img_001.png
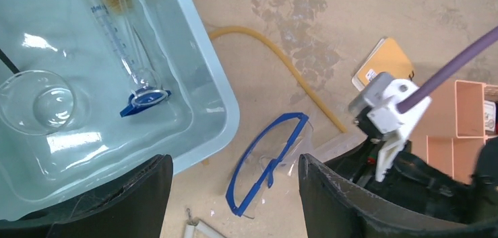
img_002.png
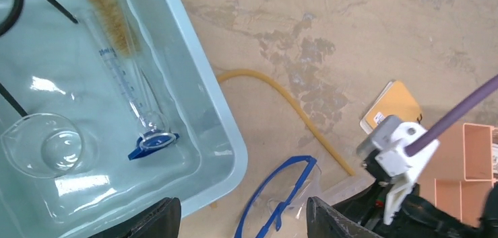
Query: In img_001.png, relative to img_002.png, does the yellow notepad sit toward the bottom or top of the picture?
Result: Top.
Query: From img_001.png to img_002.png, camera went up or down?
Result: Up.
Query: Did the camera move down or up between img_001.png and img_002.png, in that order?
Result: Up.
